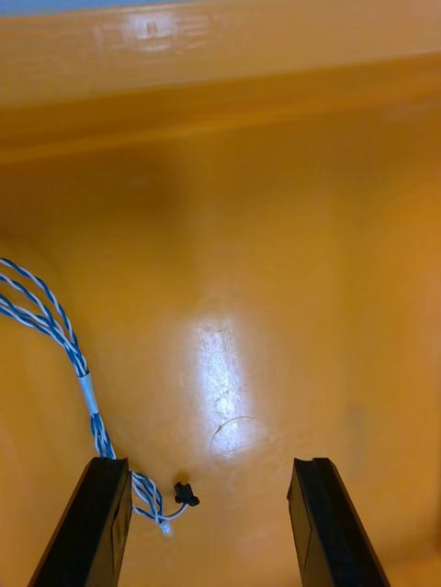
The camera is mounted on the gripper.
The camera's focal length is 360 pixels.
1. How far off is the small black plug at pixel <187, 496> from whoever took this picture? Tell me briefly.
Around 18.3 cm.
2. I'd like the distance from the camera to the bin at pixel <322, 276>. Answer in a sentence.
It's 17.0 cm away.
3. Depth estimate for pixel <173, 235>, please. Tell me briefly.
Around 14.9 cm.
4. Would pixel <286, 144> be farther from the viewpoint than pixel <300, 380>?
no
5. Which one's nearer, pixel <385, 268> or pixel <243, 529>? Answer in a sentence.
Pixel <385, 268> is nearer the lens.
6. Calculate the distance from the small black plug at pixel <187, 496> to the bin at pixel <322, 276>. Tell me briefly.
About 12.9 cm.
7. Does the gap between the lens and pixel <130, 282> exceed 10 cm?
yes
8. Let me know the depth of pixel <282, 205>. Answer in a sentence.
It's roughly 15.6 cm from the lens.
